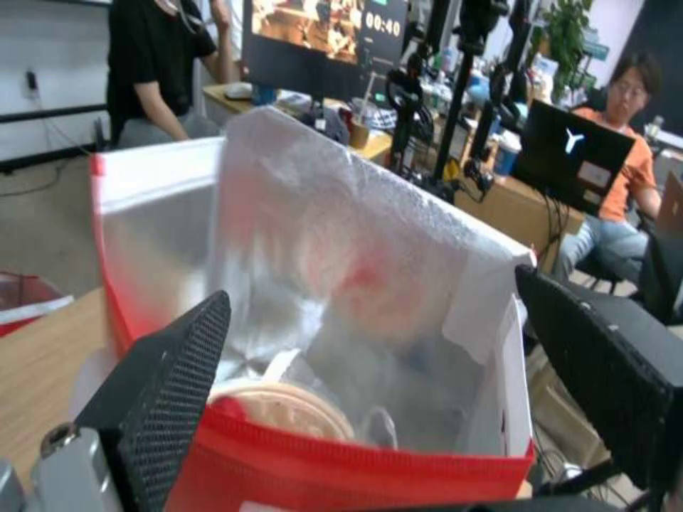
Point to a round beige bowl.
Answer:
(284, 412)

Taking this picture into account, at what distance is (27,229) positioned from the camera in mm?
1778

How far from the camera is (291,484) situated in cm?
13.4

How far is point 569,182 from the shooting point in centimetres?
130.6

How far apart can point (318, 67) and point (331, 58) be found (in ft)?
0.184

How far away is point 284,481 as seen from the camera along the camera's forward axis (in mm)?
135

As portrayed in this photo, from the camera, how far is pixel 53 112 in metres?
2.329

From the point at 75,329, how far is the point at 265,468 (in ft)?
1.549

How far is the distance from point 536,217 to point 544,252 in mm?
118

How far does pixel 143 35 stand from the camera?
1511 mm

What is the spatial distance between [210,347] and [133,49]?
5.859ft

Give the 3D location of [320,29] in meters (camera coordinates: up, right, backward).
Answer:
(0.631, -0.072, -1.258)

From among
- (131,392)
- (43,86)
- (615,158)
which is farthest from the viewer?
(43,86)

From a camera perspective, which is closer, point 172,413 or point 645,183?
point 172,413

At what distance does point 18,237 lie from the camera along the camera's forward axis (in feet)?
5.662

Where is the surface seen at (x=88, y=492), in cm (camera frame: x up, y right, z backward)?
(-3.0, -4.4, -6.2)

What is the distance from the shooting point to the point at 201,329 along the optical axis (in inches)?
4.03

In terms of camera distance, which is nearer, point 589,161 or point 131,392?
point 131,392
